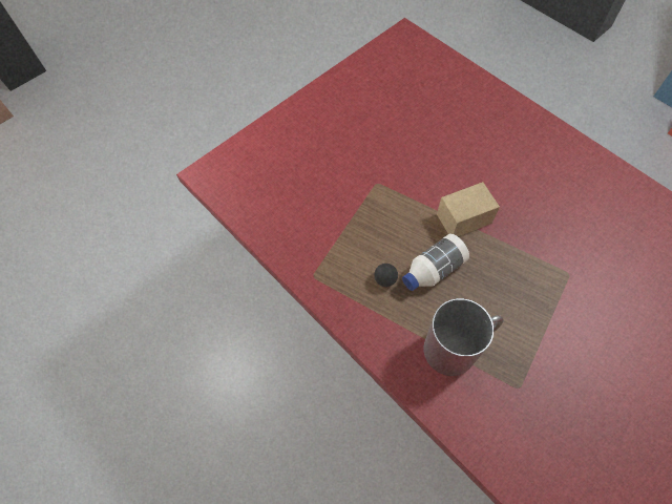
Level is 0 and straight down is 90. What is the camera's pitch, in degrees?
62
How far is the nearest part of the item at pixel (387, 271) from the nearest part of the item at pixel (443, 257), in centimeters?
0.8
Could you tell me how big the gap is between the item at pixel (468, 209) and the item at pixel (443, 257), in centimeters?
1.7
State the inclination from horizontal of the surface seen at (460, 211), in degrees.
0
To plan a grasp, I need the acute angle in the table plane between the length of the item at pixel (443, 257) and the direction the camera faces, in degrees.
56
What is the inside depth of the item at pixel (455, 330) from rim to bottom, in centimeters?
11.1
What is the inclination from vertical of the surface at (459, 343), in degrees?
90
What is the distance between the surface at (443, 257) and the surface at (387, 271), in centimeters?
9.9
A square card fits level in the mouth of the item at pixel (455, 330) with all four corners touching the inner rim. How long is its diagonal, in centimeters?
8.8
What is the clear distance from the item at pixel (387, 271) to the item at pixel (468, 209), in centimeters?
13.2
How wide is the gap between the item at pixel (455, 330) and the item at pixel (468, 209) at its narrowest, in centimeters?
17.3
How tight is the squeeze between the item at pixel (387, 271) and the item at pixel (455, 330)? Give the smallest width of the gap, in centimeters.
10.3
